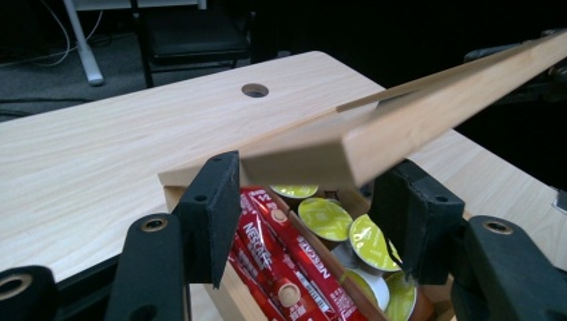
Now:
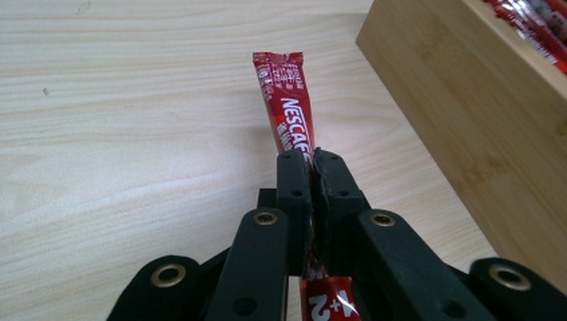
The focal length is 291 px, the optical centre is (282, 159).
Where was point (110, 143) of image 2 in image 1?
out of view
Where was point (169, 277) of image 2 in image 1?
on the gripper
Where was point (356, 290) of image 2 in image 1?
on the gripper
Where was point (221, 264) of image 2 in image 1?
on the gripper
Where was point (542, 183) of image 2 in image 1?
out of view
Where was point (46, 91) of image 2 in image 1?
out of view
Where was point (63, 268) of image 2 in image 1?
out of view
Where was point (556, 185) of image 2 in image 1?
out of view
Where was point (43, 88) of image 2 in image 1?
out of view
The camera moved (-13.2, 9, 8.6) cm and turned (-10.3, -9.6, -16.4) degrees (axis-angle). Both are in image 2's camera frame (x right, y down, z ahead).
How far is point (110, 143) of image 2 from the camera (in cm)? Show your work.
Same point in image 1: out of view, so can't triangulate
Depth ≈ 15.0 cm
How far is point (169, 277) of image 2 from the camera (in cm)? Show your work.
Same point in image 1: it moves with the camera, so can't triangulate
Depth ≈ 6.0 cm
